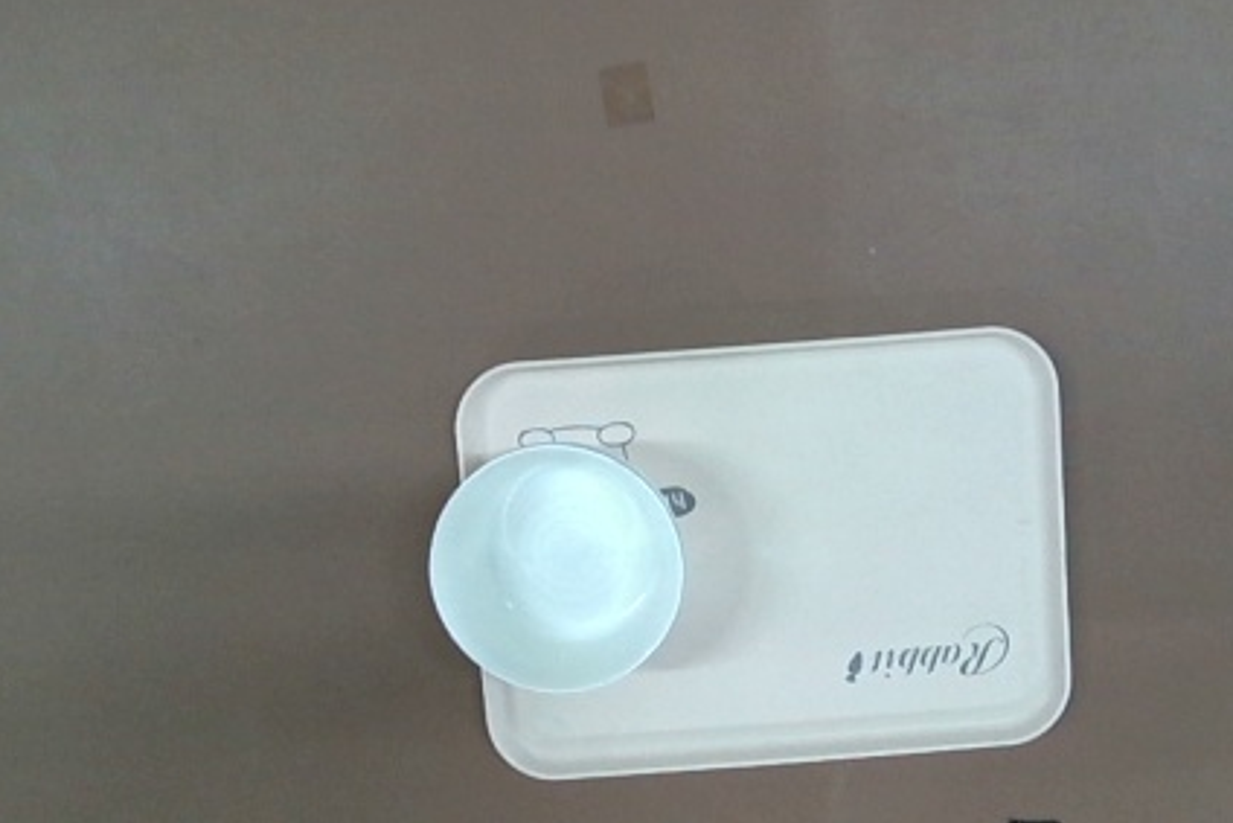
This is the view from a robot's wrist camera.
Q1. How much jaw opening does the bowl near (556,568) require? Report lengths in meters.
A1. 0.119

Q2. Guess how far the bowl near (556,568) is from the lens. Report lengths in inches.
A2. 22.5

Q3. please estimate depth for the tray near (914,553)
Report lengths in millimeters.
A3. 586

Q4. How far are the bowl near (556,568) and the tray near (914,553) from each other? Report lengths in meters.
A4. 0.184

